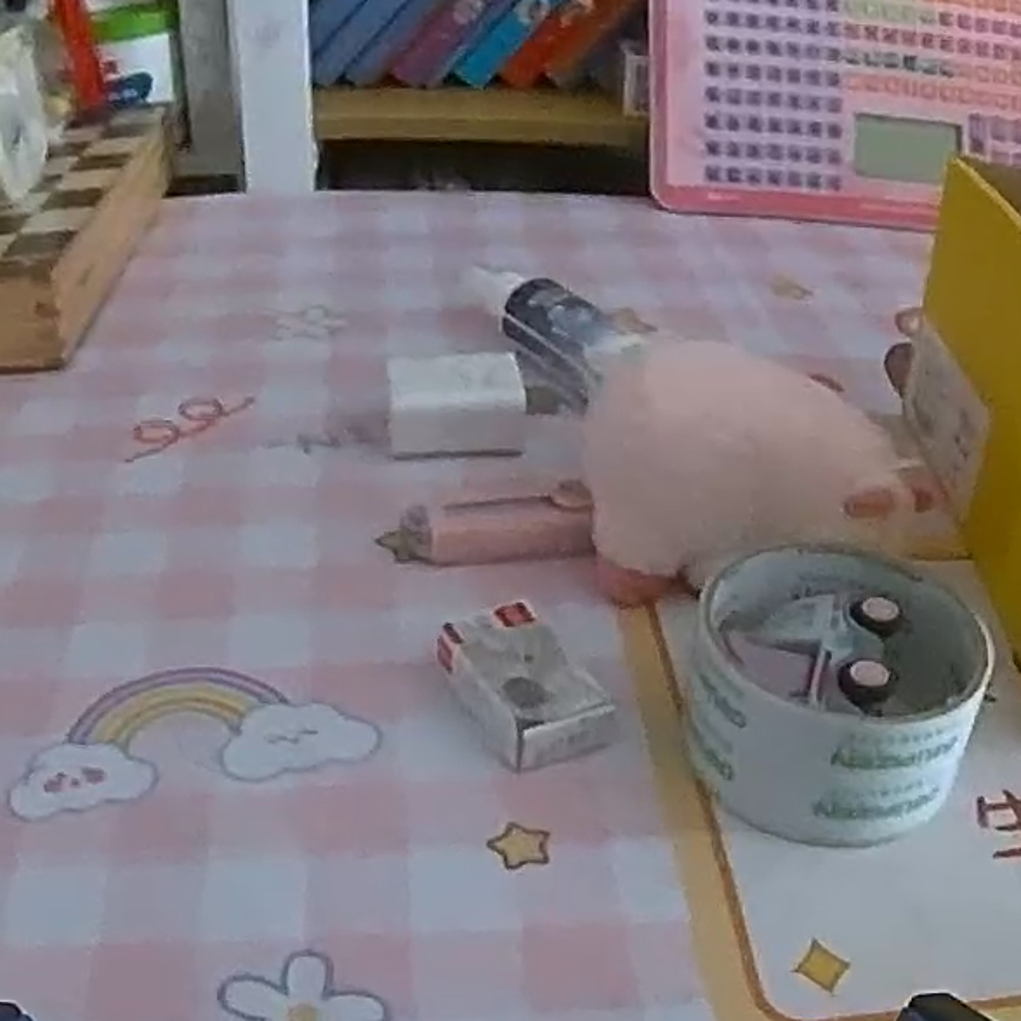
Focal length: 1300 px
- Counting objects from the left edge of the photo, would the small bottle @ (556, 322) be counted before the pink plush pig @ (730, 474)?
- Yes
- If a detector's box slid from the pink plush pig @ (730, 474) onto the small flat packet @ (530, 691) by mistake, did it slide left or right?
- Left
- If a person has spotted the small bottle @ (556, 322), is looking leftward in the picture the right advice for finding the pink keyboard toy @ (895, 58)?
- No
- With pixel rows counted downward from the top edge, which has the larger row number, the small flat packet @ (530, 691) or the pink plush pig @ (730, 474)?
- The small flat packet
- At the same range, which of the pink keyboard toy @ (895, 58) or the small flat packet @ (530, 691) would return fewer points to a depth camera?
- The small flat packet
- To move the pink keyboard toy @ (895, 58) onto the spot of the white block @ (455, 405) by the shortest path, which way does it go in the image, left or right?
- Left
